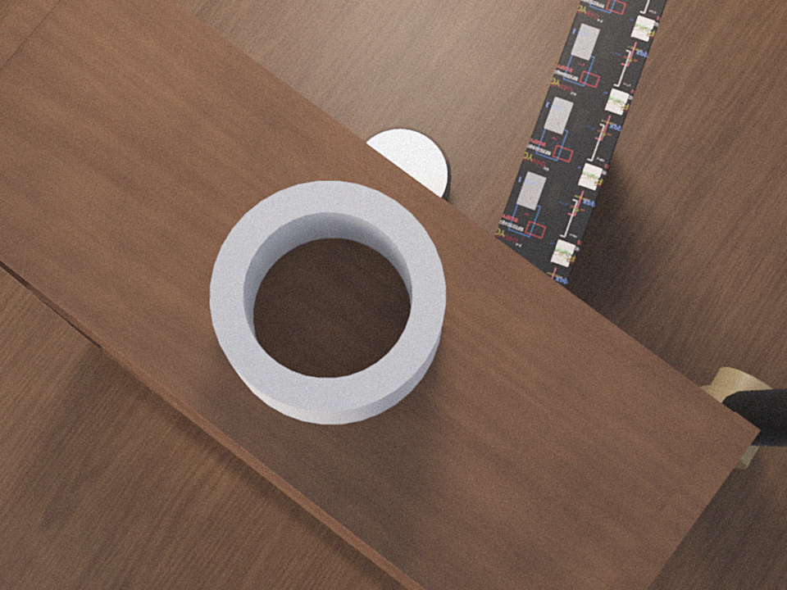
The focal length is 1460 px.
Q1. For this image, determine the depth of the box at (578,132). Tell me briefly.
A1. 939 millimetres.

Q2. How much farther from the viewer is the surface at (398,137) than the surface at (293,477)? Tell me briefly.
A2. The surface at (398,137) is farther by 518 millimetres.

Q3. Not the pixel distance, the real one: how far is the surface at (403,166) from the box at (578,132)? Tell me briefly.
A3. They're about 282 millimetres apart.

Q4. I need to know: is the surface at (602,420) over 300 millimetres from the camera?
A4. yes

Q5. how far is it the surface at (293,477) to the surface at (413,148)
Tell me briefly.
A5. Roughly 559 millimetres in a straight line.

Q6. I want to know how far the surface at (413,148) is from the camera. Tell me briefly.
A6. It's about 1202 millimetres away.

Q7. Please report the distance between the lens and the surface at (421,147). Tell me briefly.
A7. I'd estimate 1202 millimetres.

